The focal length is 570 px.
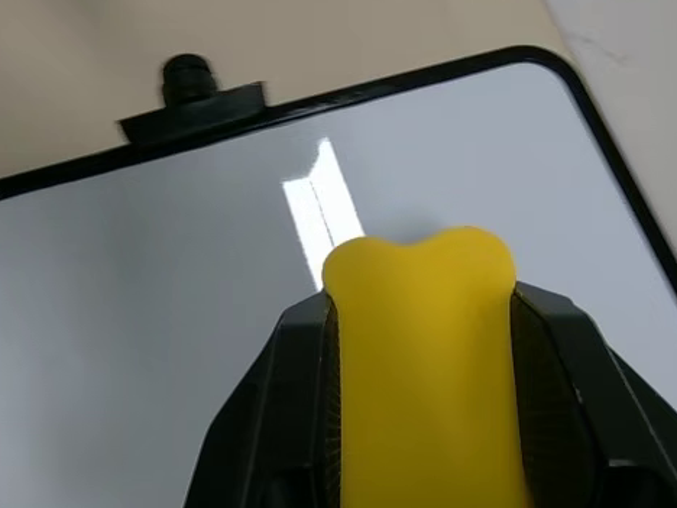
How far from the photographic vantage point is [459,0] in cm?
16.1

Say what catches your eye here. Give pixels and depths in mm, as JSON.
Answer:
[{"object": "small bright yellow eraser block", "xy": [430, 404], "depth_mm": 84}]

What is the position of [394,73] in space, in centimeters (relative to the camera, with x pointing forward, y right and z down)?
(14.3, 1.4, -4.5)

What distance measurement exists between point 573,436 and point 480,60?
3.93 inches

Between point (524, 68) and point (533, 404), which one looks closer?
point (533, 404)

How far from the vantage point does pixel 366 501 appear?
0.08 m

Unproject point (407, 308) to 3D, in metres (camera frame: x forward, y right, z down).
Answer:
(0.090, 0.011, 0.009)

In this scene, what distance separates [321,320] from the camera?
0.08 m

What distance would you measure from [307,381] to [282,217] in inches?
2.16

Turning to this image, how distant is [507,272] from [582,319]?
0.67 inches

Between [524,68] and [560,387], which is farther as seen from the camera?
[524,68]

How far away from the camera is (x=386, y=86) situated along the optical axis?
0.13 m

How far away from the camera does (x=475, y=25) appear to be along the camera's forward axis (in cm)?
15.7

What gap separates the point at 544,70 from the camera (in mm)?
135

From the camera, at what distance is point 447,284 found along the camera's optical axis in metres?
0.09

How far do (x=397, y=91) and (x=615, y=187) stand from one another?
53 mm

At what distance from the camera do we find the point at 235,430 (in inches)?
2.64

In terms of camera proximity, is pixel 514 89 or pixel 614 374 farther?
pixel 514 89
